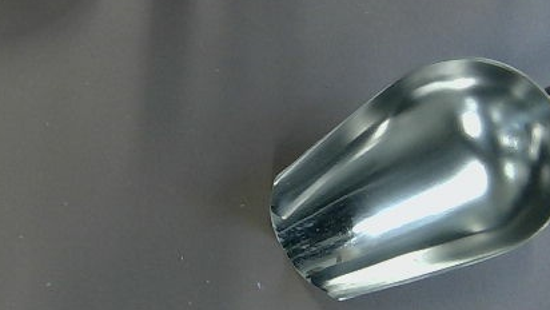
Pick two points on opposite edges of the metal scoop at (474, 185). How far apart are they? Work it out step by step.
True span ≈ 9.6 cm
Opposite edges: (440, 63), (494, 255)
Span in pixels = √((494 - 440)² + (255 - 63)²) = 199 px
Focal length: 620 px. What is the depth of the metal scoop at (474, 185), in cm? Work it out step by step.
Depth = focal length × true span / span in pixels = 620 × 9.6 / 199 = 29.9 cm
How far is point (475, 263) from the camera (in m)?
0.329
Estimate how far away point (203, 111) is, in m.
0.350
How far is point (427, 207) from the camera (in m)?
0.311
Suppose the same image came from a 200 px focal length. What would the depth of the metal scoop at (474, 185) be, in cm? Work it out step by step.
Depth = focal length × true span / span in pixels = 200 × 9.6 / 199 = 9.6 cm
